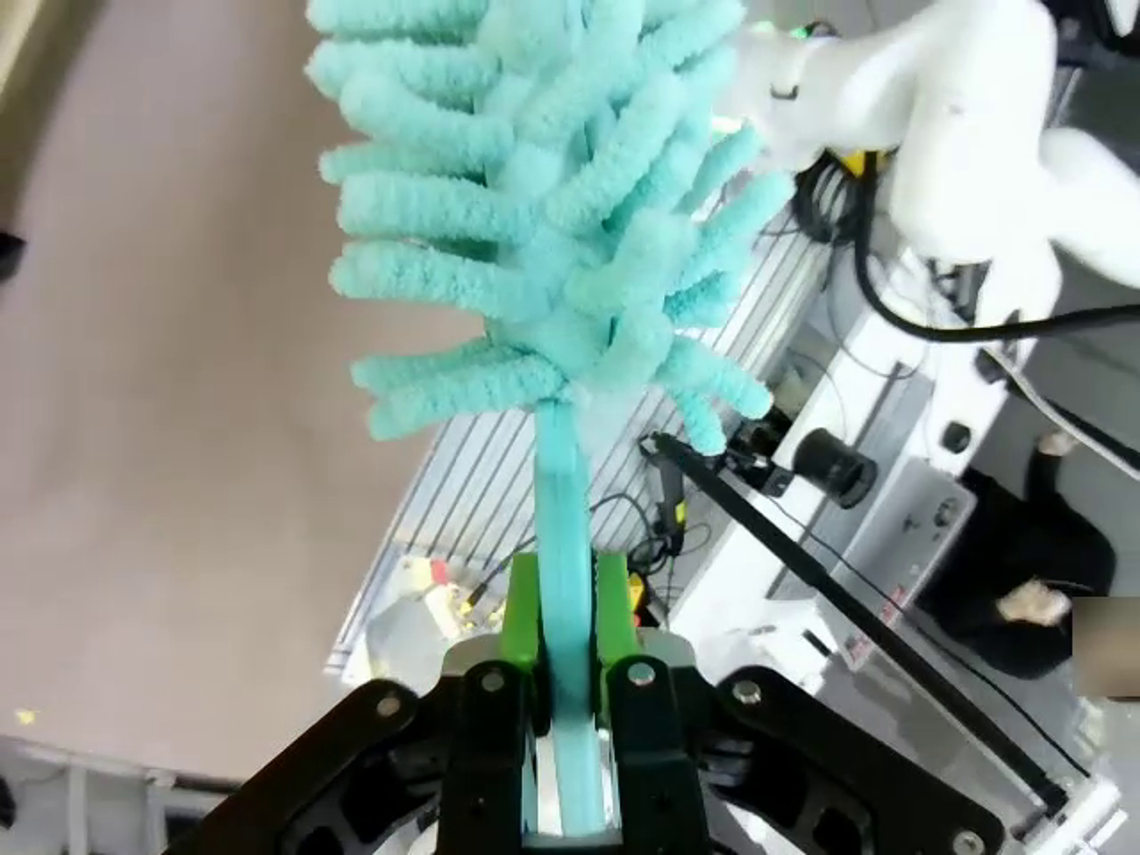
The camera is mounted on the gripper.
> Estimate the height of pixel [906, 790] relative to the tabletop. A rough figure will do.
~49 centimeters
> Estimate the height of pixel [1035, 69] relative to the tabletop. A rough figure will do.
~27 centimeters
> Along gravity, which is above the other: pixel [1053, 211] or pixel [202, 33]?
pixel [1053, 211]
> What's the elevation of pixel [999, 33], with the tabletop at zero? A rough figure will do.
~24 centimeters
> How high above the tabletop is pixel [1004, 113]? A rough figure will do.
~26 centimeters
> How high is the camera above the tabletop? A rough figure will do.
~50 centimeters
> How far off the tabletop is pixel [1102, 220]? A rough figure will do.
~31 centimeters
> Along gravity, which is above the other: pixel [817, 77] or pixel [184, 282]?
pixel [817, 77]
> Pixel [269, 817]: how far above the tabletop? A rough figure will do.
~45 centimeters
